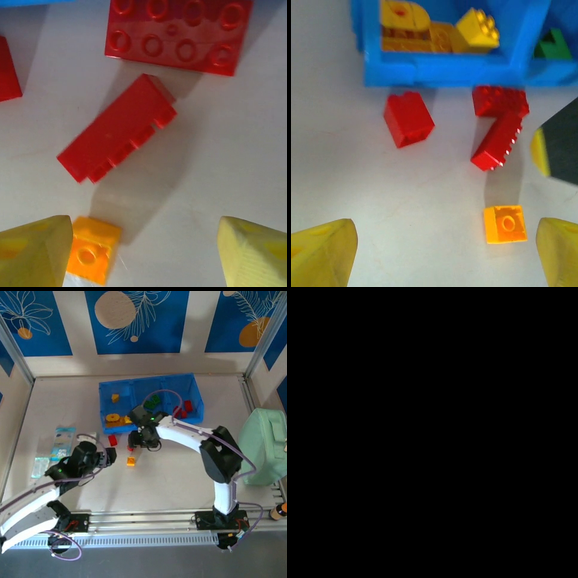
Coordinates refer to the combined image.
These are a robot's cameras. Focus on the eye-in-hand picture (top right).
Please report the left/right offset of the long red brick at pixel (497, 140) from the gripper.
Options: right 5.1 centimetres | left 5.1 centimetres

right 5.1 centimetres

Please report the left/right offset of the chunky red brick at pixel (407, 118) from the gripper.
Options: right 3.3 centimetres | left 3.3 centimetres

left 3.3 centimetres

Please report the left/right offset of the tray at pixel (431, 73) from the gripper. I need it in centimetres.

left 1.4 centimetres

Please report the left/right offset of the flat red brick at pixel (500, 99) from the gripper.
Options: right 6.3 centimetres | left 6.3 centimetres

right 6.3 centimetres

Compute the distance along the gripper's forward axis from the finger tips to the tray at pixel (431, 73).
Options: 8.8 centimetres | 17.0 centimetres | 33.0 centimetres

17.0 centimetres

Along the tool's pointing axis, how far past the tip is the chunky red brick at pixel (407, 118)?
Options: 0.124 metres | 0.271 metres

0.124 metres

